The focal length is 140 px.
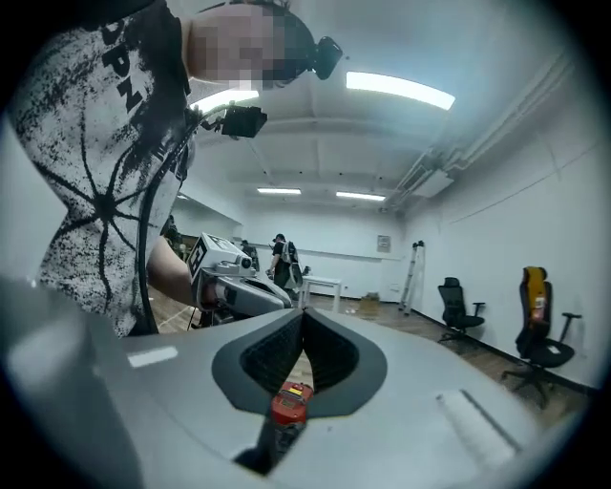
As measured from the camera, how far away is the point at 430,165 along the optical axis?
6.563 feet

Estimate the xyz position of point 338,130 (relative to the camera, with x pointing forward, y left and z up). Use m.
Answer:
(2.200, -0.580, 1.953)

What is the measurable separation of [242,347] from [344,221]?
522.4 centimetres

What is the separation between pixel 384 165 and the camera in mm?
2725

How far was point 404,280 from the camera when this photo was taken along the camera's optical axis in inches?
157.19

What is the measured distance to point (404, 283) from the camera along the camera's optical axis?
156.40 inches

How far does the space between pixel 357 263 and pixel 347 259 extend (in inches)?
15.44

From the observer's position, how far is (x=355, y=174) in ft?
10.399

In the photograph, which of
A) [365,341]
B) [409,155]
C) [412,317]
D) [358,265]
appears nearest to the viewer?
[365,341]

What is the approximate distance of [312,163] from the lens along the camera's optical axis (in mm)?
3083

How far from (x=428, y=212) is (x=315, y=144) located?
307.1 centimetres

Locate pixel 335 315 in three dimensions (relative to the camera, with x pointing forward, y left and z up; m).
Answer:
(0.096, -0.021, -0.055)

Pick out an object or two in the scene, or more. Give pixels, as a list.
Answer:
- vacuum [289,402]

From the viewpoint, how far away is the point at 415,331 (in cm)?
250.7

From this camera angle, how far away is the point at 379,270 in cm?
467.6

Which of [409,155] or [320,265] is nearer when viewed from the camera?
[409,155]

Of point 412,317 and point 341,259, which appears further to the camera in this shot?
point 341,259

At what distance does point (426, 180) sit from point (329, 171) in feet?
7.002
